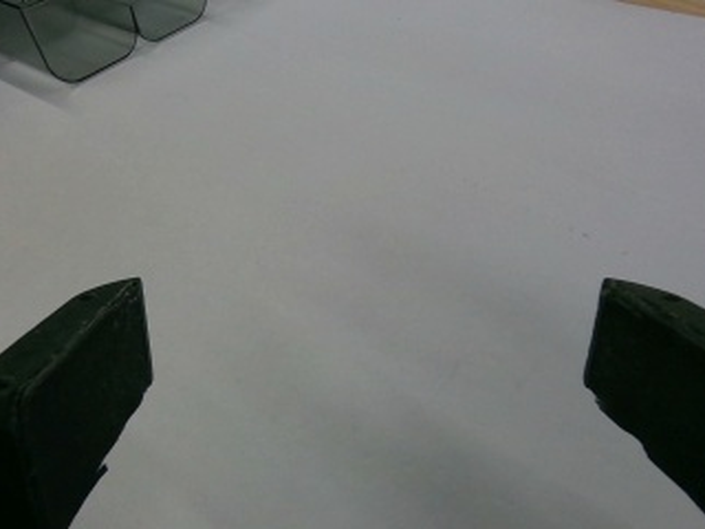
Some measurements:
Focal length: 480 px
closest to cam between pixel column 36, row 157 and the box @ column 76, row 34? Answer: Pixel column 36, row 157
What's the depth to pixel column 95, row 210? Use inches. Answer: 7.5 in
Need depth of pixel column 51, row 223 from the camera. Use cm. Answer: 18.7 cm
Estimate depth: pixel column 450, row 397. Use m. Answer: 0.142 m
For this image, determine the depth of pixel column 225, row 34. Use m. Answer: 0.300 m
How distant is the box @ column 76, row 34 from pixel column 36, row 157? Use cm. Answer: 8.2 cm
